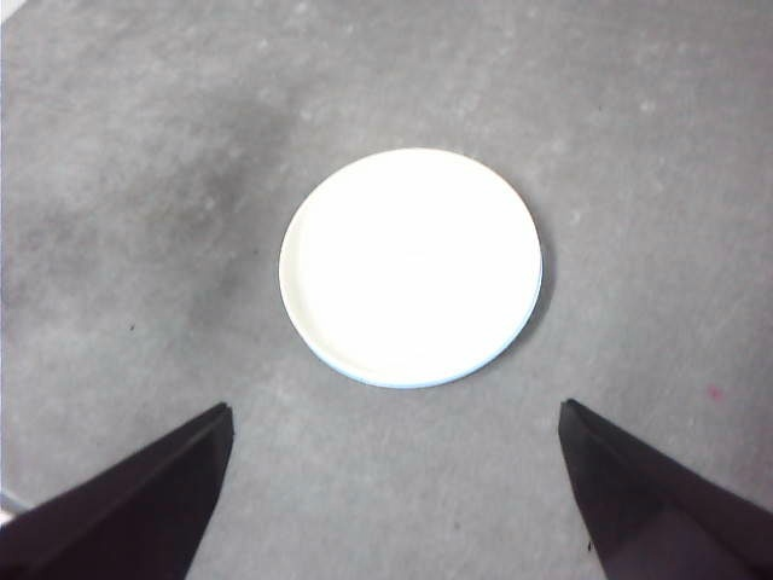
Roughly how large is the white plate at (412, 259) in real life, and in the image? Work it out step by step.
Real size ≈ 21.1 cm
Edges: (279, 268), (540, 268)
Size in the image = 540 - 279 = 261 px
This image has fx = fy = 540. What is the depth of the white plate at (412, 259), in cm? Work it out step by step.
Distance from the camera = focal length * real size / size in the image = 540 * 21.1 / 261 = 43.7 cm
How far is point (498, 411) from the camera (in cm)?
38.4
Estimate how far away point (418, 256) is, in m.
0.452
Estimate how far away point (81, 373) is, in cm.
45.2
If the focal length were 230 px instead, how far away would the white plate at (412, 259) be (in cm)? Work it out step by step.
Distance from the camera = focal length * real size / size in the image = 230 * 21.1 / 261 = 18.6 cm
